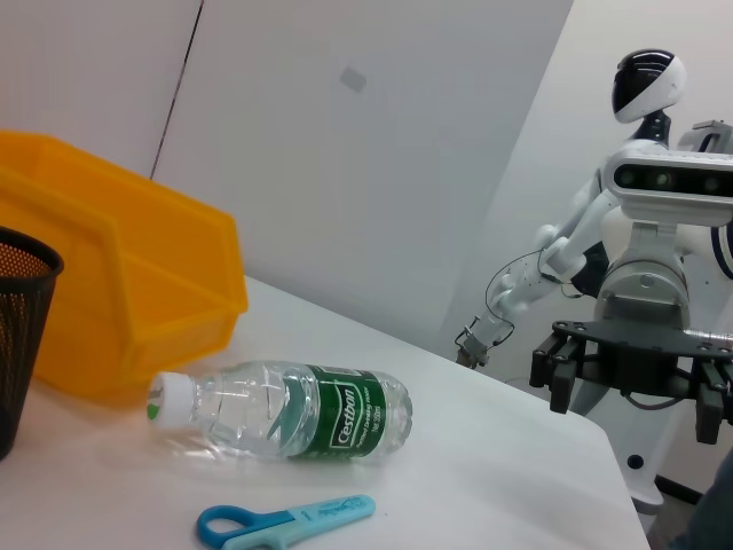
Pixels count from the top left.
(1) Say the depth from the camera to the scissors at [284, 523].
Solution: Approx. 0.384 m.
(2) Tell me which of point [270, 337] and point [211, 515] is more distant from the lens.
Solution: Point [270, 337].
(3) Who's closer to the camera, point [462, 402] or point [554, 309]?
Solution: Point [462, 402].
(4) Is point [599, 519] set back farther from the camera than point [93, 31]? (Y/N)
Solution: N.
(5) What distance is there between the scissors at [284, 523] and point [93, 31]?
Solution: Approx. 0.501 m.
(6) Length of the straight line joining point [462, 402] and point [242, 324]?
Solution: Approx. 0.231 m.
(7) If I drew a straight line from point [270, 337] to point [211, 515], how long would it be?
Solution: Approx. 0.313 m.
